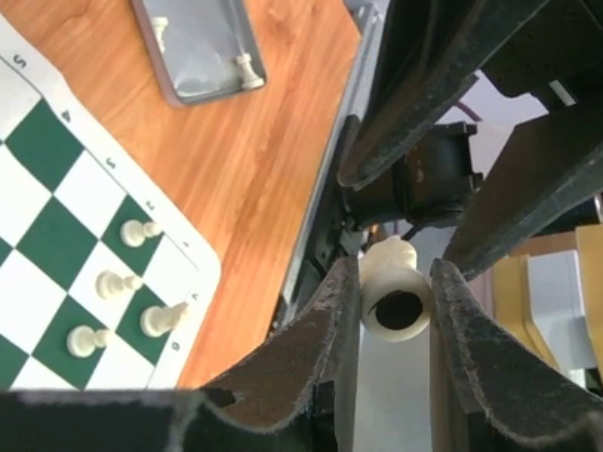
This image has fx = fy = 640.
What distance separates the surface at (15, 322) from the surface at (529, 24)?
About 27.3 centimeters
does the surface at (316, 67) exceed 200 centimeters in distance from the camera
Reply YES or NO.
NO
Can you tell how far the surface at (15, 322) is from the camera?
About 33.3 centimeters
How far off is the surface at (430, 181) from whoever took this picture?
About 56.1 centimeters
Determine the distance from the surface at (316, 67) to the surface at (430, 181).
About 18.0 centimeters
